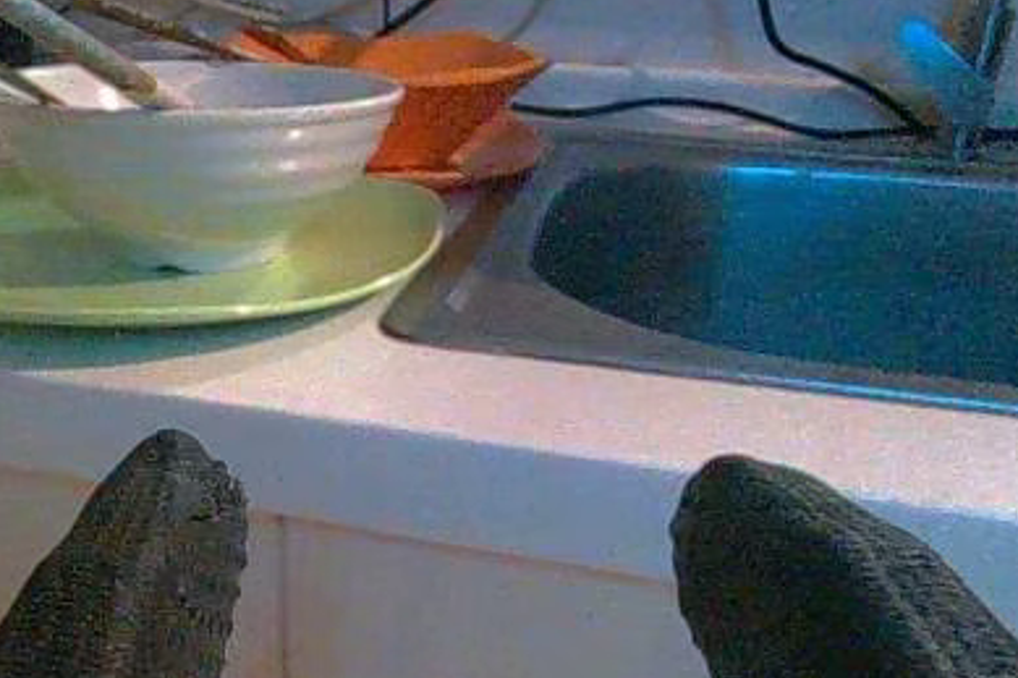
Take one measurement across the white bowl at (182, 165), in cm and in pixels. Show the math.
Real size ≈ 12.6 cm
Edges: (14, 159), (362, 172)
Size in pixels = √((362 − 14)² + (172 − 159)²) = 348 px
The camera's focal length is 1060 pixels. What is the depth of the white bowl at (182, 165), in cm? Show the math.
Depth = focal length × real size ÷ size in pixels = 1060 × 12.6 ÷ 348 = 38.4 cm
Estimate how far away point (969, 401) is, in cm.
32.1
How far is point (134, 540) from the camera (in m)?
0.081
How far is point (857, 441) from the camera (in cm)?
30.1
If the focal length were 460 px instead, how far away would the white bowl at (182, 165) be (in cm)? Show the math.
Depth = focal length × real size ÷ size in pixels = 460 × 12.6 ÷ 348 = 16.7 cm
